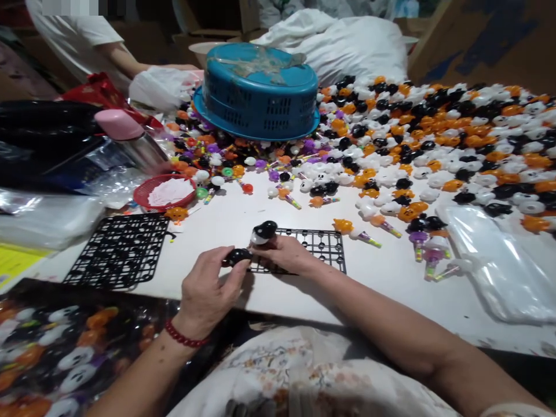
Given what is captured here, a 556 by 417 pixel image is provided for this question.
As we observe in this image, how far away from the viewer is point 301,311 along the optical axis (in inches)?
12.63

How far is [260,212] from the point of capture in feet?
1.513

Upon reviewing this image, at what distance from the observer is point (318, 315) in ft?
1.037

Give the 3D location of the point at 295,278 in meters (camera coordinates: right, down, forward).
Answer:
(0.034, 0.180, 0.353)

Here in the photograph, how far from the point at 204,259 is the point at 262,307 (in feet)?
0.576

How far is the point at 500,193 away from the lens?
47.4 cm

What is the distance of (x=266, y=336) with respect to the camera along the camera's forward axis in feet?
1.053

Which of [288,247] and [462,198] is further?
[462,198]

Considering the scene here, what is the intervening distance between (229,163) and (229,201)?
14.5 cm

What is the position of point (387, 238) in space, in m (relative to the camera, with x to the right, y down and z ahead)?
(0.251, 0.090, 0.411)

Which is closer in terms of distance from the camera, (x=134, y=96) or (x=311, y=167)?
(x=311, y=167)

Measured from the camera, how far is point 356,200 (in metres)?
0.489

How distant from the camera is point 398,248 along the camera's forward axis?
0.398 meters

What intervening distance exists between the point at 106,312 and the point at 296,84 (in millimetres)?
809

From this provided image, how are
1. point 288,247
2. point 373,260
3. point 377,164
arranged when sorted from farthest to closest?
1. point 377,164
2. point 373,260
3. point 288,247

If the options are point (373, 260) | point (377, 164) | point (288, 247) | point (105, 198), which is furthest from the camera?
point (377, 164)

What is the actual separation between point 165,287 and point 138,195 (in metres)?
0.297

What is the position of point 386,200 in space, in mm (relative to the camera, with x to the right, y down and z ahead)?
(282, -28, 464)

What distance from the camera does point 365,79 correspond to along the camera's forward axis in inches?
24.93

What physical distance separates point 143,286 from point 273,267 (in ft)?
0.820

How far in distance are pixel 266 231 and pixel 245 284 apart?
15.4 cm

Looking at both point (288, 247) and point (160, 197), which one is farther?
point (160, 197)

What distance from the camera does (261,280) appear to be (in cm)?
35.8
